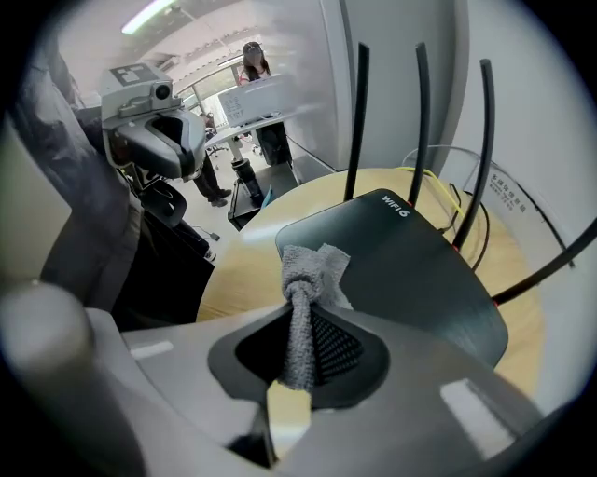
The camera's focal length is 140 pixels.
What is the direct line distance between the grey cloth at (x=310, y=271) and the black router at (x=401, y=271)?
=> 85 mm.
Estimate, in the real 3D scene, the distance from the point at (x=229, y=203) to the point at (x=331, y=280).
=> 1728 mm.
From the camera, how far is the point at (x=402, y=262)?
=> 116 mm.
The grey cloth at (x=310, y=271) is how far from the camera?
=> 116 mm.
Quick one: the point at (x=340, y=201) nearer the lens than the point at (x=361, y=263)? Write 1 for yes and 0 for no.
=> 0
